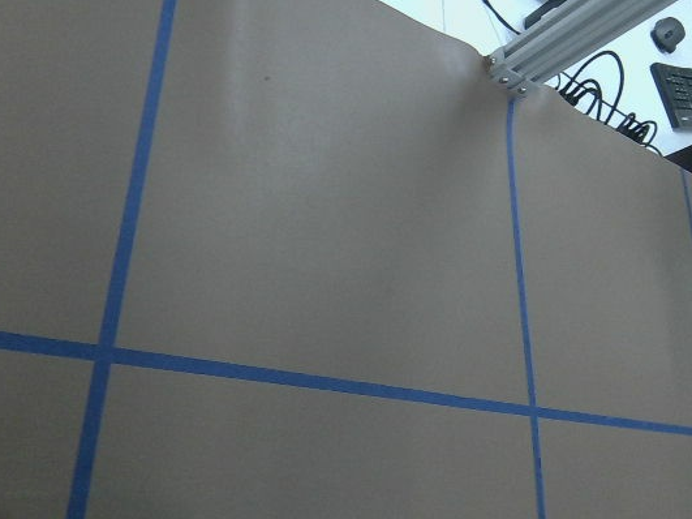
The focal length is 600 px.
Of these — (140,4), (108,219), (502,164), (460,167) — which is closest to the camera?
(108,219)

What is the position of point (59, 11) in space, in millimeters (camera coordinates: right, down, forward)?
(-201, -174, 419)

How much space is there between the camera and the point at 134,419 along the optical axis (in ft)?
1.225

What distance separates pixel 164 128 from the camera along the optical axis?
0.441 metres

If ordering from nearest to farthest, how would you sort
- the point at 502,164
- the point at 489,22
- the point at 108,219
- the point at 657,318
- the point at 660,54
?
the point at 108,219
the point at 502,164
the point at 657,318
the point at 489,22
the point at 660,54

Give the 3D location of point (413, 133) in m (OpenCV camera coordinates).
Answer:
(0.067, -0.124, 0.597)

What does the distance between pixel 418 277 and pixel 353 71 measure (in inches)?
8.08

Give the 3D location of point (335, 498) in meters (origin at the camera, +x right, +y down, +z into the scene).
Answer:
(-0.008, 0.172, 0.437)

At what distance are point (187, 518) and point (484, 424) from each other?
27.7 centimetres

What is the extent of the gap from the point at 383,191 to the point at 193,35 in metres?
0.207

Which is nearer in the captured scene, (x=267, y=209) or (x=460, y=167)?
(x=267, y=209)

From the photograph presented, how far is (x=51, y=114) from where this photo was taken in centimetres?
39.6

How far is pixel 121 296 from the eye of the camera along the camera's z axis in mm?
389

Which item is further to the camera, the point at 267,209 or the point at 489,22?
the point at 489,22

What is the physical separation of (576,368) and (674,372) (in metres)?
0.199

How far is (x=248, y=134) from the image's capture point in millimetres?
483

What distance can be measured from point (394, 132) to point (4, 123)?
13.13 inches

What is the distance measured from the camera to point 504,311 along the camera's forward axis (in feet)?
1.972

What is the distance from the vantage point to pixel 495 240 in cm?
62.4

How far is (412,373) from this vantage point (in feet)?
1.676

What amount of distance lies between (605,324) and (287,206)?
1.371 ft

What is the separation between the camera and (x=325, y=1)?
22.68 inches

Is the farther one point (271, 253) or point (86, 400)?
point (271, 253)
